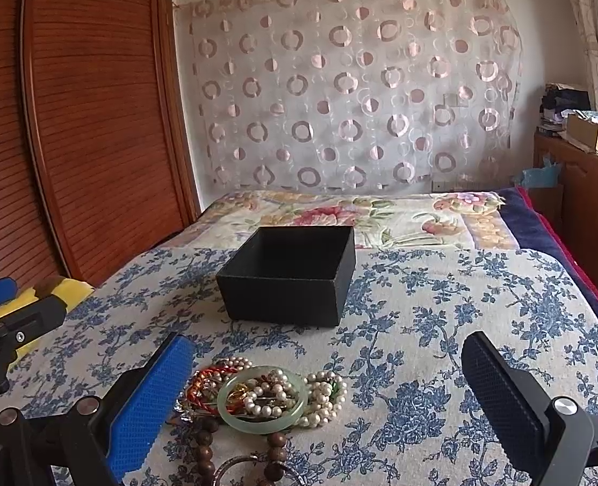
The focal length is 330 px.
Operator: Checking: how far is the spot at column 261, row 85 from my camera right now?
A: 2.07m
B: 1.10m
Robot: A: 2.07m
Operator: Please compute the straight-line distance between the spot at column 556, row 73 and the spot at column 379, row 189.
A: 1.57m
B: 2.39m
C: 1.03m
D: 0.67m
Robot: A: 1.57m
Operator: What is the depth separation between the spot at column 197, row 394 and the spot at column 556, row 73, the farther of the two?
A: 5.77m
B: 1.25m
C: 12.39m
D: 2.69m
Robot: B: 1.25m
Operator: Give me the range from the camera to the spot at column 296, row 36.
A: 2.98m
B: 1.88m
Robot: B: 1.88m
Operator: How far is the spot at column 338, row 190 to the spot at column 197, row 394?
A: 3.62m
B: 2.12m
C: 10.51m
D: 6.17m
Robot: B: 2.12m
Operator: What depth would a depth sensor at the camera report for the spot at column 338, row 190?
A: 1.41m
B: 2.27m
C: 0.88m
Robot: B: 2.27m
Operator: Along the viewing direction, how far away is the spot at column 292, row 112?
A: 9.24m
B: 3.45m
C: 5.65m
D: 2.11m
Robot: D: 2.11m
